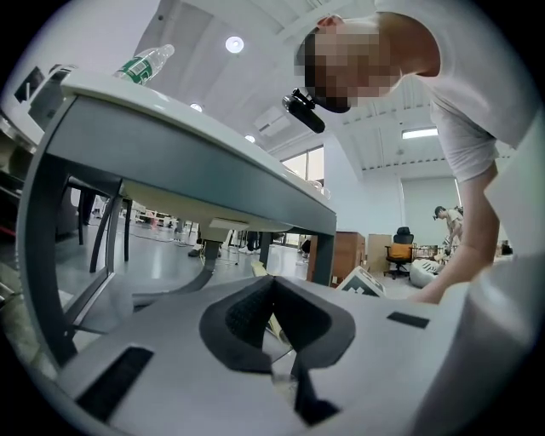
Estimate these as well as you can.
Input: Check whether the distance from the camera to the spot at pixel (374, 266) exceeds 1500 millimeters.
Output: yes
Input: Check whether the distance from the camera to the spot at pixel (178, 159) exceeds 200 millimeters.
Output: no
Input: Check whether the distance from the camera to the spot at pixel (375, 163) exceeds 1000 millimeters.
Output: yes
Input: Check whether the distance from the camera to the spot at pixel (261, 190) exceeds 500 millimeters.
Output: no
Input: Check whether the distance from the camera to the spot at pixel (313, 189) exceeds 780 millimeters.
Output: no
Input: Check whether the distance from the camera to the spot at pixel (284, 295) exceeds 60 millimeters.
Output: yes
